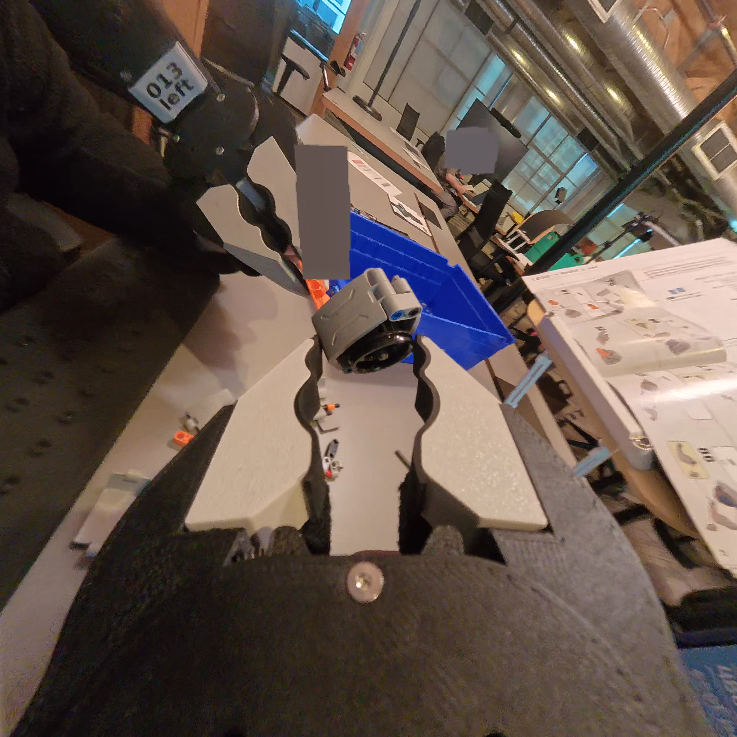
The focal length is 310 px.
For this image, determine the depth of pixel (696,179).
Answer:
476.1 centimetres
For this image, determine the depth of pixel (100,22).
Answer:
14.5 centimetres
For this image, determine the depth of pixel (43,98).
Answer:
23.5 centimetres
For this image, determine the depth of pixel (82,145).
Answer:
27.1 centimetres
